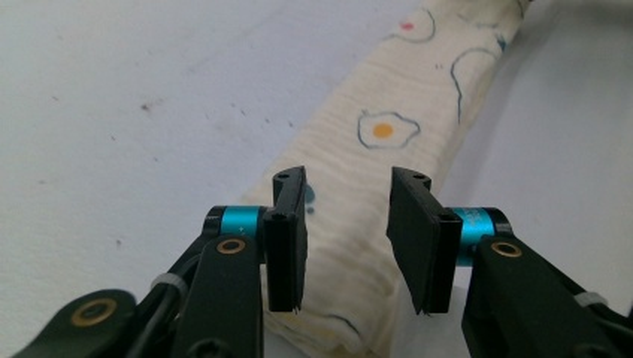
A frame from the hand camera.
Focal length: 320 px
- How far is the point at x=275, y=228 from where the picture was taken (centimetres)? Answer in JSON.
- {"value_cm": 7.3}
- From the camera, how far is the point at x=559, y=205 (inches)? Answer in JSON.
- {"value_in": 6.3}
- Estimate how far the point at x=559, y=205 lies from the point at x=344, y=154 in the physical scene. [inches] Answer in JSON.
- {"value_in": 4.3}
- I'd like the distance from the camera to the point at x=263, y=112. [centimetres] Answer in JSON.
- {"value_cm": 19.4}
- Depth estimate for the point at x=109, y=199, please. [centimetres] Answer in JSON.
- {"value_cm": 15.4}
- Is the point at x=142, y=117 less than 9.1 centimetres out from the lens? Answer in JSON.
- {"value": false}
